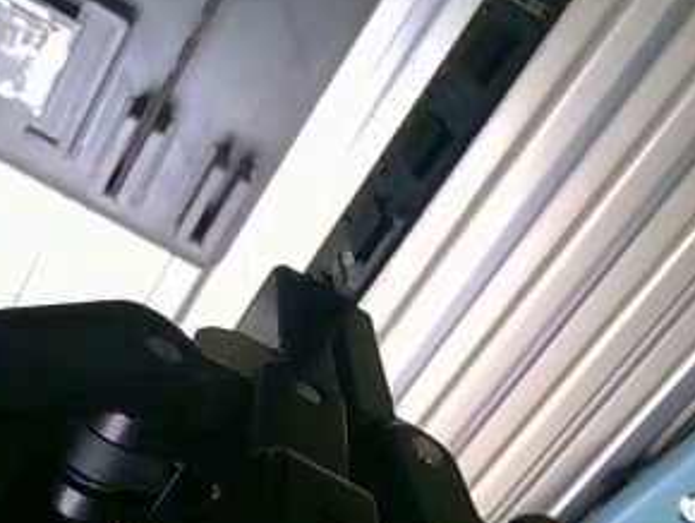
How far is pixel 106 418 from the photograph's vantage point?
0.321 feet

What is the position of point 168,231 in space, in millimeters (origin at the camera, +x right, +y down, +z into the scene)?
(-71, -11, 373)

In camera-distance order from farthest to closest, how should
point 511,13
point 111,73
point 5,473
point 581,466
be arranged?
point 581,466 > point 111,73 > point 511,13 > point 5,473

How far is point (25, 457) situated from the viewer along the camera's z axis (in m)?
0.09

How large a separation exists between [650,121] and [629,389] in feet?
0.39

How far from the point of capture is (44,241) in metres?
0.38

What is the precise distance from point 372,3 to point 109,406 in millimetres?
278

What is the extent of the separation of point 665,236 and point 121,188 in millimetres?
218

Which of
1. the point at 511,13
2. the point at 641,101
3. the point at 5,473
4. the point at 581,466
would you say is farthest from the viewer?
the point at 581,466

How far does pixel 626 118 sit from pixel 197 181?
0.543 ft

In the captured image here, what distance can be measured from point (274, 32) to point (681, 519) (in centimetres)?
26.6

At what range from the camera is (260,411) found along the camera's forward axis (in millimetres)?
107

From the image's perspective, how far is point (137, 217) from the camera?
1.218 feet

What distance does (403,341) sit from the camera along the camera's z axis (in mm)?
409

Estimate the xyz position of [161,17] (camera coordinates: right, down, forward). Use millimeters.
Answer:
(-67, -86, 345)

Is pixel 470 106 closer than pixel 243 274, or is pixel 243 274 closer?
pixel 470 106

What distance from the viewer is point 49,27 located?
13.12 inches

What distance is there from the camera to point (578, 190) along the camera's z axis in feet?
1.27

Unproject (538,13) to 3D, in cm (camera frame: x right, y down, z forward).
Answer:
(2.7, -3.5, 14.1)

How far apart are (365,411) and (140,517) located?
37 mm

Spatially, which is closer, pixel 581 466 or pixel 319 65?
pixel 319 65

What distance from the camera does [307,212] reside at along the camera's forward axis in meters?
0.39

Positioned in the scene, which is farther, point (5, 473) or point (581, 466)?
point (581, 466)
